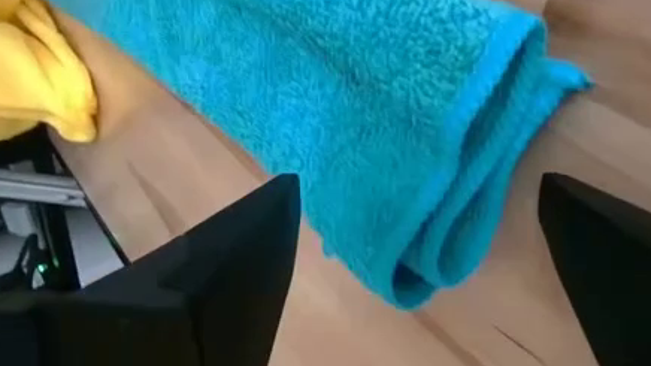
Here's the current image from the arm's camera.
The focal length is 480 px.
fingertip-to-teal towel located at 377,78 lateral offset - Left by 12 mm
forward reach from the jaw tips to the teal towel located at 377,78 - 10 mm
